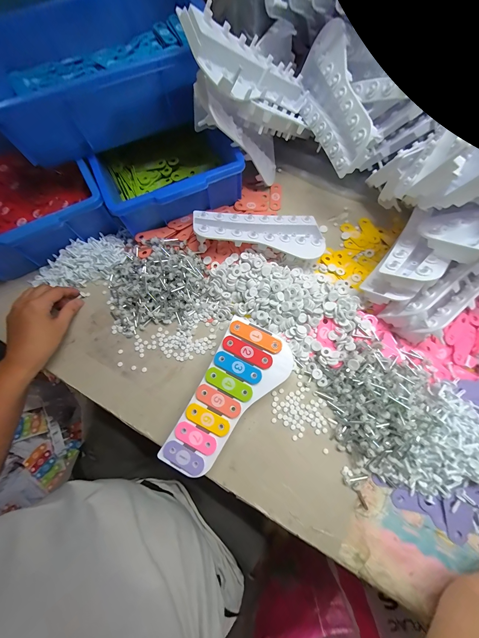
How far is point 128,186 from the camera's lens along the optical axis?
48.5 centimetres

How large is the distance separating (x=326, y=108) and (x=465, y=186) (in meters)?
0.28

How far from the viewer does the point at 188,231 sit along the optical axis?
0.45 metres

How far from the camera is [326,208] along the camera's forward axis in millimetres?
492

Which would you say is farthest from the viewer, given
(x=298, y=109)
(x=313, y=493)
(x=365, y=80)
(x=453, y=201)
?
(x=298, y=109)

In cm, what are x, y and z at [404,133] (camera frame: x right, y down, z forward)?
(27.9, -31.3, 39.6)

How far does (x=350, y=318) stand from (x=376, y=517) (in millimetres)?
277

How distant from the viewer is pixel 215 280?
0.42 metres

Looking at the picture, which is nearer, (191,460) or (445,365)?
(191,460)

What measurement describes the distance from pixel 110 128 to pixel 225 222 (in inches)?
10.49

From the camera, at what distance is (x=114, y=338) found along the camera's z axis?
0.41 m

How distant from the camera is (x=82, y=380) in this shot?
38.5 cm

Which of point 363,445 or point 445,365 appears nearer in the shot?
point 363,445

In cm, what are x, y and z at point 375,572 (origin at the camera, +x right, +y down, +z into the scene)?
(17.2, 32.1, 29.7)

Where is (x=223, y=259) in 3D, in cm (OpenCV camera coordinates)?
(-3.0, -11.0, 43.4)

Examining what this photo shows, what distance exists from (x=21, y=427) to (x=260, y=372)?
0.97 metres

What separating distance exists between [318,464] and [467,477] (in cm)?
18.4

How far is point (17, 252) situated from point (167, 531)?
1.588ft

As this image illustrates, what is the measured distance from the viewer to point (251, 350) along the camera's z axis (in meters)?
0.36

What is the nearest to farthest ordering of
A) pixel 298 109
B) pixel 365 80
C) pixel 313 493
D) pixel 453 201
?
pixel 453 201, pixel 313 493, pixel 365 80, pixel 298 109

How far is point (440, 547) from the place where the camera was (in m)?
0.31

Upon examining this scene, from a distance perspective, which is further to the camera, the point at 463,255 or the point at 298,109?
the point at 298,109

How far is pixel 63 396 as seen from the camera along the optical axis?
854 mm
